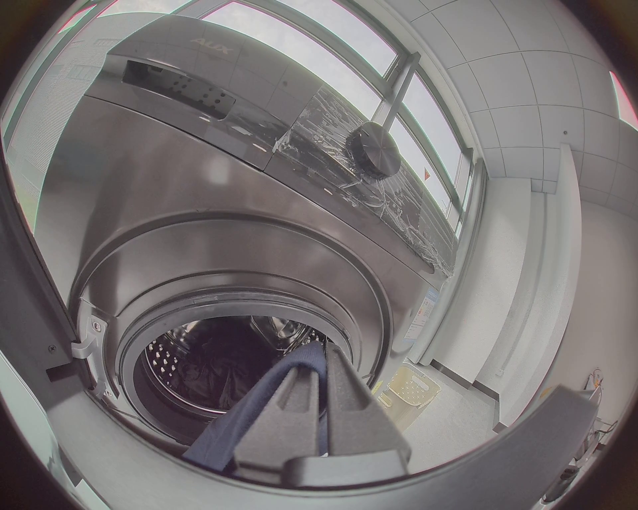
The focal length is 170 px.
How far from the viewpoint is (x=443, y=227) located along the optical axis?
25.8 cm

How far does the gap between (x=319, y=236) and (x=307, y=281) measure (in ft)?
0.158

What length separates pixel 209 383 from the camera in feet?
0.925

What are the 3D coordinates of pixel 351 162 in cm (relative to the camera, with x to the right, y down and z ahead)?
(2.9, -8.4, 14.5)

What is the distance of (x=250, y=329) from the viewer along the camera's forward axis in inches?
17.60

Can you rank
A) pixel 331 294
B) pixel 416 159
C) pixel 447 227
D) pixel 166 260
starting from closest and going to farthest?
1. pixel 166 260
2. pixel 331 294
3. pixel 447 227
4. pixel 416 159

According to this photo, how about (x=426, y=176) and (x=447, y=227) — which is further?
(x=426, y=176)

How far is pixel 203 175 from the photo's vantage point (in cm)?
10.5

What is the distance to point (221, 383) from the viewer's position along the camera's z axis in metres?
0.288

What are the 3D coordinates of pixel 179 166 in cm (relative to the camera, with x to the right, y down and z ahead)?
(-10.1, -6.3, 9.6)

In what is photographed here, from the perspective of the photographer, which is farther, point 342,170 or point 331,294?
point 331,294

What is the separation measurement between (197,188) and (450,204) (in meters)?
2.626

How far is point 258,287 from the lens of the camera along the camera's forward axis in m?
0.152

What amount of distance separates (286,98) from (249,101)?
3.1 centimetres

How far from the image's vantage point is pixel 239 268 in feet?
0.464

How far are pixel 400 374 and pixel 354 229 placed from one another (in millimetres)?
1009

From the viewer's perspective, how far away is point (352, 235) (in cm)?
17.2

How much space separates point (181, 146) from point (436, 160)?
210.8cm

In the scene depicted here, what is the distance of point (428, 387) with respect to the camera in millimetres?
638

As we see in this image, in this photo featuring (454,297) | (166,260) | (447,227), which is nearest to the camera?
(166,260)

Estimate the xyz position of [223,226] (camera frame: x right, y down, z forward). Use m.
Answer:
(-0.075, -0.022, 0.125)

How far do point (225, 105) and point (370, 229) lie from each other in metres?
0.173
